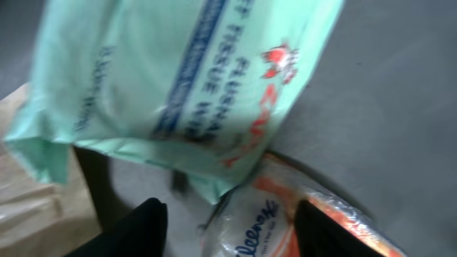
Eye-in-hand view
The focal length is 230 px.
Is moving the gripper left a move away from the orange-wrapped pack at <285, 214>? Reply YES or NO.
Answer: YES
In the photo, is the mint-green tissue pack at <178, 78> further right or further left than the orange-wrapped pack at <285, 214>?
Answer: left
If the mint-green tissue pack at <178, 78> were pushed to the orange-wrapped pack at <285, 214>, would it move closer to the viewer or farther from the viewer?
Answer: farther
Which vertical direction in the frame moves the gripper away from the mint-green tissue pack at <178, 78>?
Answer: down
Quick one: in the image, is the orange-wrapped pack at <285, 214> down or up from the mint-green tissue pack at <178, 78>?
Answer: down
